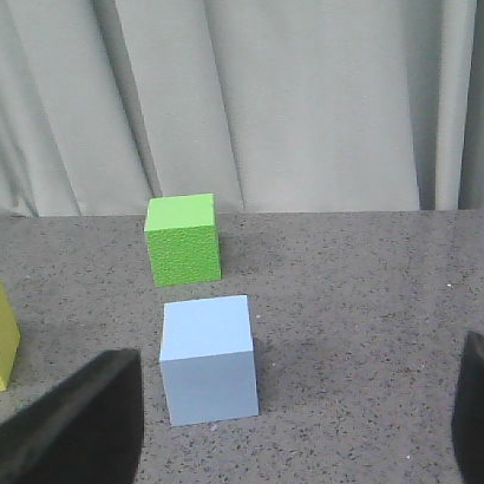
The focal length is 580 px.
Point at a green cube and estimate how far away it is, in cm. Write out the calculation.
Location: (181, 222)
Endpoints: (177, 196), (186, 282)
Size in pixels = sqrt((186 - 177)^2 + (282 - 196)^2) = 86 px
True size ≈ 8.2 cm
Distance from the camera = focal length * true size / size in pixels = 580 * 8.2 / 86 = 55.3 cm
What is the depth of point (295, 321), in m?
0.488
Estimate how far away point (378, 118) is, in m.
0.591
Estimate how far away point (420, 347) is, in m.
0.456
